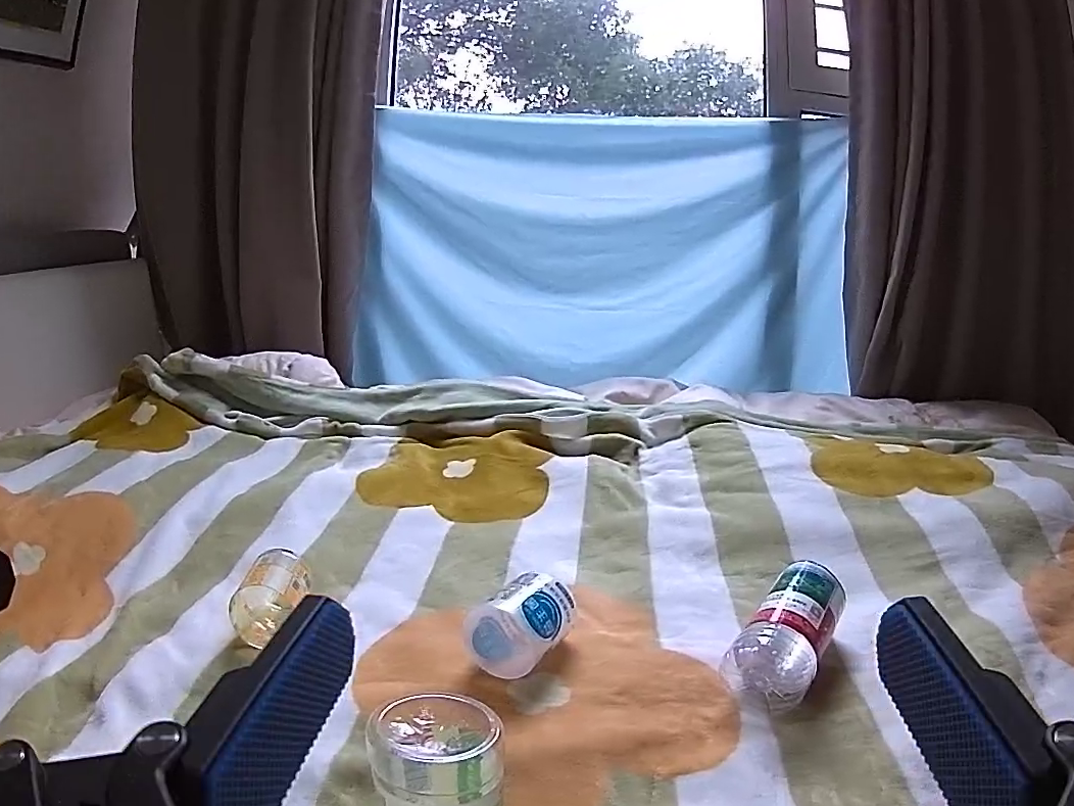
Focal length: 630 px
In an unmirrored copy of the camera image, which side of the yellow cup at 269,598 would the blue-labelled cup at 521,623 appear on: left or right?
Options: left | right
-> right
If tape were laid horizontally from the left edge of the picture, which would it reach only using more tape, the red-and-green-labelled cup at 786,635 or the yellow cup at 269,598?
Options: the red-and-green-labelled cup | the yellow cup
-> the red-and-green-labelled cup
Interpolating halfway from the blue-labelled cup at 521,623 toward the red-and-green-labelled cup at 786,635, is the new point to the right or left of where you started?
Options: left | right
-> right
